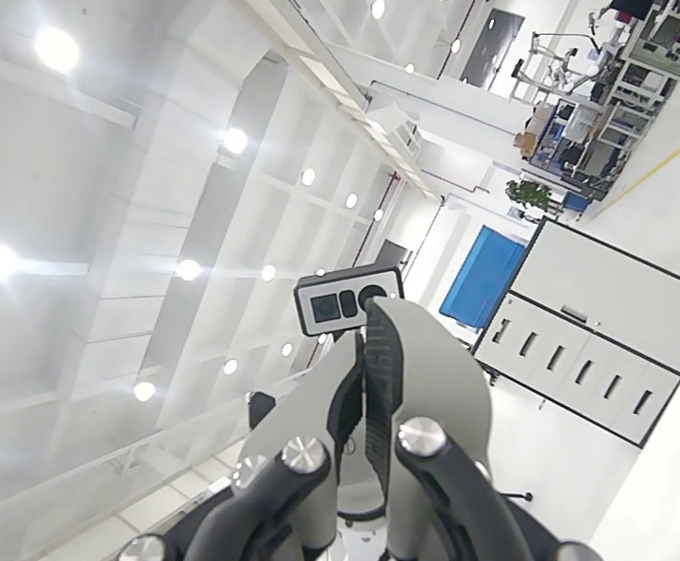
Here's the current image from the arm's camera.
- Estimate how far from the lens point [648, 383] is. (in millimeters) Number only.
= 1850
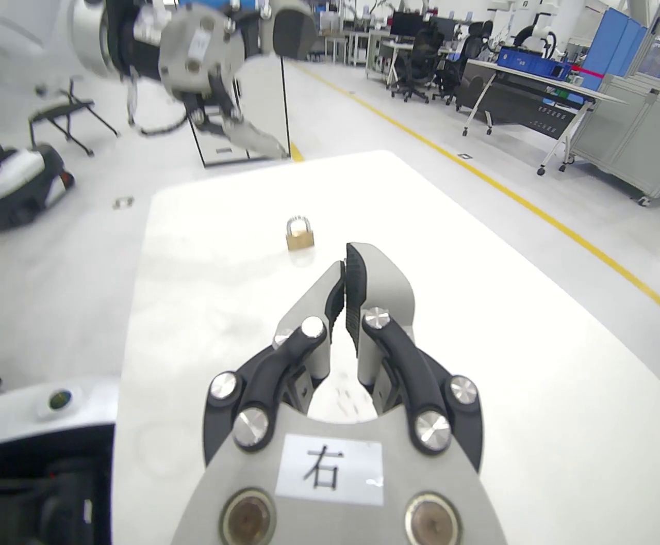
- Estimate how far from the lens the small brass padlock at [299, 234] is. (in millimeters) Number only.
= 396
